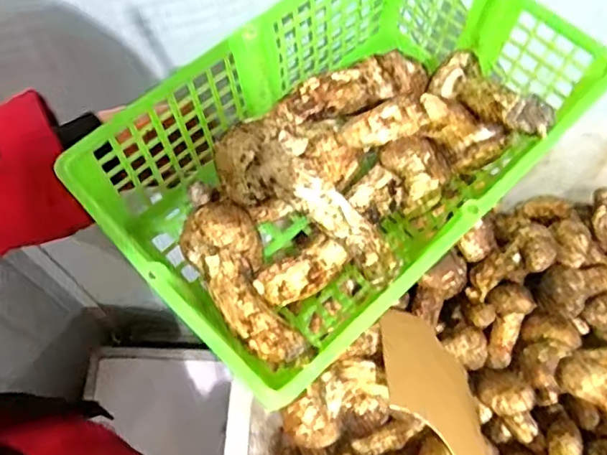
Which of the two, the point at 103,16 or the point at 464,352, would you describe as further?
the point at 103,16

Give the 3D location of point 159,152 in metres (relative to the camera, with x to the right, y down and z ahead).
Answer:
(-0.108, -0.056, 0.429)

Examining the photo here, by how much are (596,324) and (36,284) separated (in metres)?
1.060

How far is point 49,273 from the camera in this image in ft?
3.944

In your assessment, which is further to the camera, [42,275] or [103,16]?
[42,275]

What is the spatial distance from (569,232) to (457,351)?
14.4 cm

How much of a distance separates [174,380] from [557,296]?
1.056 m

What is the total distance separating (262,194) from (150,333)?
1.254 metres

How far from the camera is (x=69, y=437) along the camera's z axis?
499 millimetres

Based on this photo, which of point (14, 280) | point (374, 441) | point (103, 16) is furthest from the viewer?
point (14, 280)

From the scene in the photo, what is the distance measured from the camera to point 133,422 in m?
1.335

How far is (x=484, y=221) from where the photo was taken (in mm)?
508

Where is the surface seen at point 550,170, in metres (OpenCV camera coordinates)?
(0.238, -0.055, 0.551)

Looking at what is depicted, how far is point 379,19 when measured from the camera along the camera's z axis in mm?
517

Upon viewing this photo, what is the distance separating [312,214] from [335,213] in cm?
1.6

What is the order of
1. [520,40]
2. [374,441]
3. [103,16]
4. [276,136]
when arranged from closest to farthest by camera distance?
[276,136]
[520,40]
[374,441]
[103,16]

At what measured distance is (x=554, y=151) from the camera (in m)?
0.537

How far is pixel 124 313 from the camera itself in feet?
4.790

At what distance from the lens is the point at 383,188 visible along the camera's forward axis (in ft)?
1.419

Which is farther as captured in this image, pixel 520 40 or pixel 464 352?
pixel 464 352

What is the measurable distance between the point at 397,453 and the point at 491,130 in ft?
0.923

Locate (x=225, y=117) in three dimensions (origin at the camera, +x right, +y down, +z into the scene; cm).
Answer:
(-6.2, -8.8, 45.6)

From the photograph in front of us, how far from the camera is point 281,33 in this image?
0.442m
